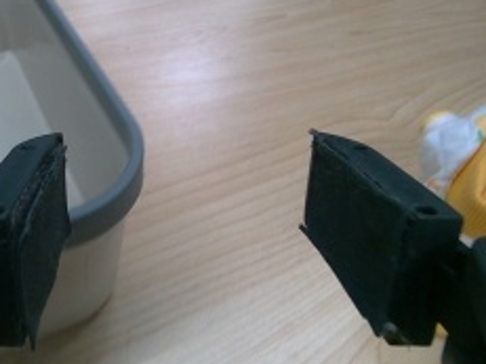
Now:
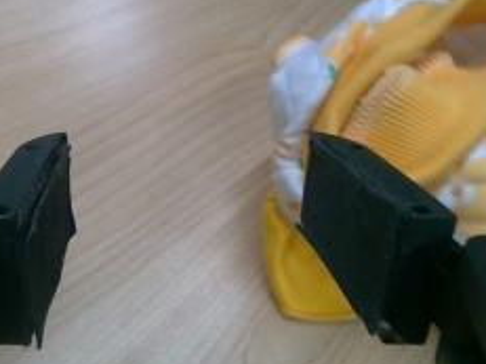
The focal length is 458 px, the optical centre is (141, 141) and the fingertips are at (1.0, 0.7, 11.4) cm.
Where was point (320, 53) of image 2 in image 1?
[471, 122]
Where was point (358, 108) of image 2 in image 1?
out of view
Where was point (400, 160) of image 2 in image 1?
out of view
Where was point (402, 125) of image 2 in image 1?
out of view
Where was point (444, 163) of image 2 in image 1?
out of view
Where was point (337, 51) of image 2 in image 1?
[485, 123]
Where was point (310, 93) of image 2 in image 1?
[460, 150]
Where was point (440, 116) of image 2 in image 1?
out of view
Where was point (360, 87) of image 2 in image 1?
out of view
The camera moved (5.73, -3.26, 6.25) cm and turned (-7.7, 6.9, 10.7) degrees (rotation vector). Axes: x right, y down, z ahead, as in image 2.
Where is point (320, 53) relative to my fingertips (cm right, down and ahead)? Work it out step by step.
Same point in image 1: (471, 122)
Lens distortion: small
Corrected for the turn = (471, 122) rotated by (7.7, -6.9, -10.7) degrees = (386, 10)
Parallax in x = 386 - 320 = 66 px
Pixels from centre = 386 - 141 = 245 px
Depth = (focal length * move right - pixels from centre * move ahead) / parallax = (458 * 5.73 - 245 * 6.25) / 66 = (2624.34 - 1531.25) / 66 = 1093.09 / 66 = 16.6 cm
Right of the camera = (x - centre x) * depth / focal length = (320 - 141) * 16.6 / 458 = 6.5 cm
Down from the camera = (y - centre y) * depth / focal length = (53 - 141) * 16.6 / 458 = -3.2 cm
Offset = (right, down, depth) - fingertips = (6.5, -3.2, 16.6) - (1.0, 0.7, 11.4) = (5.5, -3.9, 5.2) cm
Between the fingers? no
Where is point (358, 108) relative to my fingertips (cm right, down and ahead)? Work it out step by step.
Same point in image 1: out of view, so can't triangulate
Depth ~ 14.9 cm
Right of the camera = (x - centre x) * depth / focal length = (358 - 141) * 14.9 / 458 = 7.1 cm
Down from the camera = (y - centre y) * depth / focal length = (108 - 141) * 14.9 / 458 = -1.1 cm
Offset = (right, down, depth) - fingertips = (7.1, -1.1, 14.9) - (1.0, 0.7, 11.4) = (6.1, -1.8, 3.5) cm
Between the fingers? no
